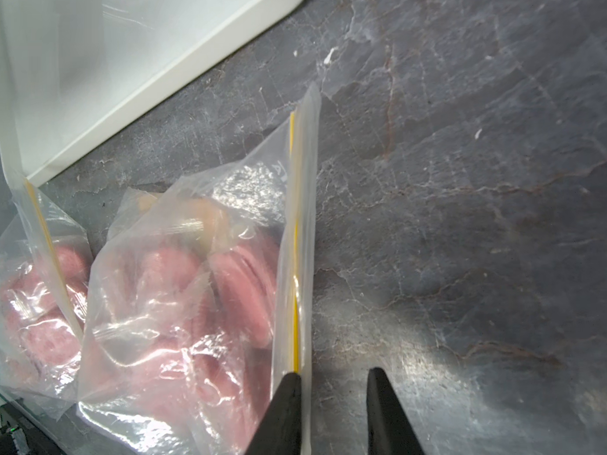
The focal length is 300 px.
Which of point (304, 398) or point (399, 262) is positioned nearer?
point (304, 398)

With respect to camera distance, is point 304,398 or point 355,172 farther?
point 355,172

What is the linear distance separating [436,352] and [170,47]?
0.219m

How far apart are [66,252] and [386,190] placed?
27.6 centimetres

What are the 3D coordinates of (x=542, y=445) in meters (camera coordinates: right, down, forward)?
(0.084, 0.072, 0.097)

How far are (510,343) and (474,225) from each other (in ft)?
0.136

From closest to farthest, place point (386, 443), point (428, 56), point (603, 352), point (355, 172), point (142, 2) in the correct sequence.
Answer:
point (386, 443)
point (603, 352)
point (428, 56)
point (355, 172)
point (142, 2)

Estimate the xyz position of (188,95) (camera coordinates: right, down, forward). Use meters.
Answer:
(-0.071, -0.078, 0.194)

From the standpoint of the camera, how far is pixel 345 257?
13.7cm

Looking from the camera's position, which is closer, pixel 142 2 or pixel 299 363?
pixel 299 363

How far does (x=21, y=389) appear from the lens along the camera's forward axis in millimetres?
288

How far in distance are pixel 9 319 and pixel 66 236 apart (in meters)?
0.082

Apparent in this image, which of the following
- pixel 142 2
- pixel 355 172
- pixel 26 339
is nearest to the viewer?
pixel 355 172

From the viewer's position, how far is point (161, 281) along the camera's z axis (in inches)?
6.58

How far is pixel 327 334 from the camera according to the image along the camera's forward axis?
146mm

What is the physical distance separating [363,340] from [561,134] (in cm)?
10.5

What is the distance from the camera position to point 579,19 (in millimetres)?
84

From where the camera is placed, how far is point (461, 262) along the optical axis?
4.25 inches

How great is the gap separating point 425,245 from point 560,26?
0.079 meters

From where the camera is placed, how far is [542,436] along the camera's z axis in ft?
0.317

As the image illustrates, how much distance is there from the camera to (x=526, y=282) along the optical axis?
0.316 feet

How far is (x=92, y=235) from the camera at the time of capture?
0.287 metres

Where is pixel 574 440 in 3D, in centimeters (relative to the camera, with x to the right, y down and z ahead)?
(9.1, 6.7, 9.1)
